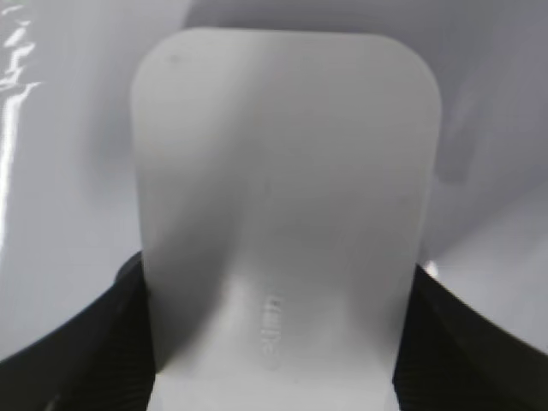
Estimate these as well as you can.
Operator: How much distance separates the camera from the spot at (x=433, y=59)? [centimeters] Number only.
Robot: 10
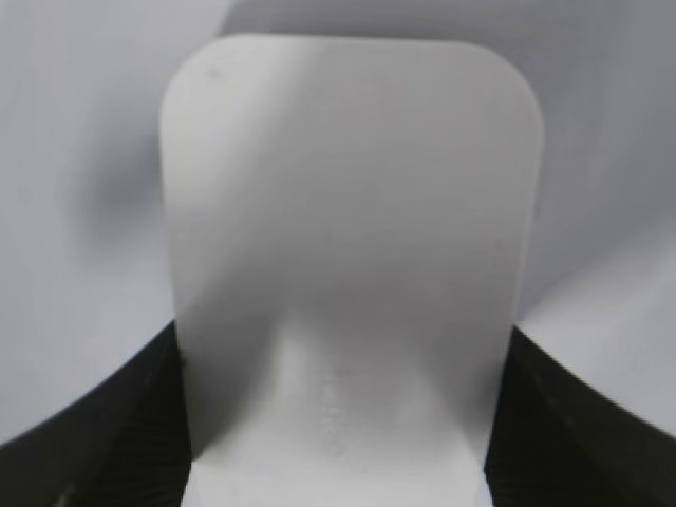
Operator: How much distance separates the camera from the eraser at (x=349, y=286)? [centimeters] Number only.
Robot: 10
